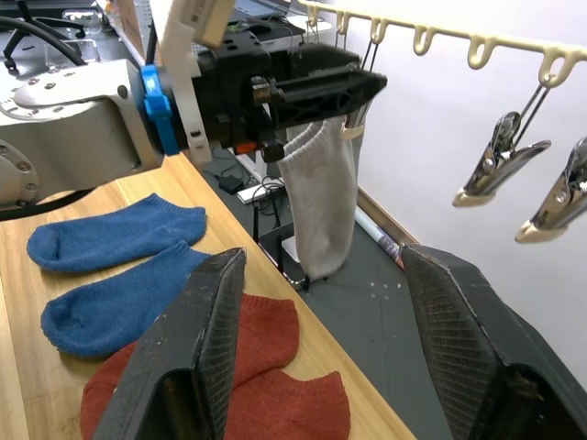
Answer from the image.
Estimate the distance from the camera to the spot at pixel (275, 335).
~32.0 cm
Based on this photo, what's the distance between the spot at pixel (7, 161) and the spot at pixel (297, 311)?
~25.3 cm
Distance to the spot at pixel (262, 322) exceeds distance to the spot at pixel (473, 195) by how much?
~9.1 cm
